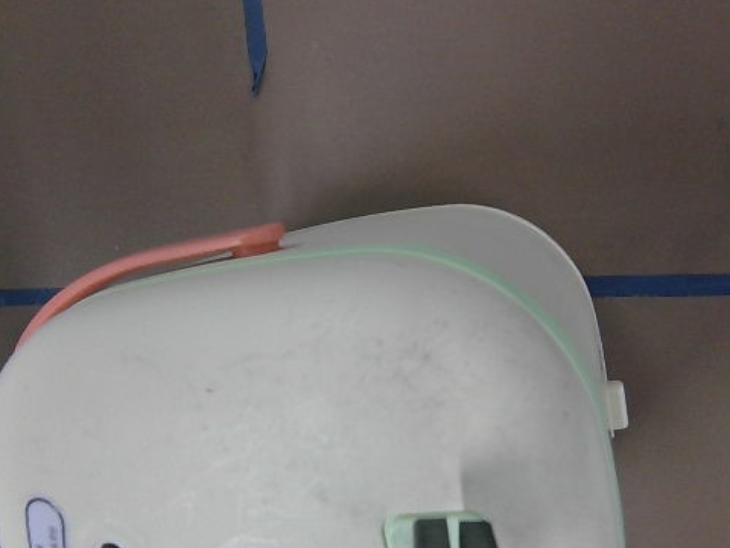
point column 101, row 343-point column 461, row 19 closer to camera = point column 101, row 343
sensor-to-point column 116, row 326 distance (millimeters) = 191
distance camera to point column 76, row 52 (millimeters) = 381
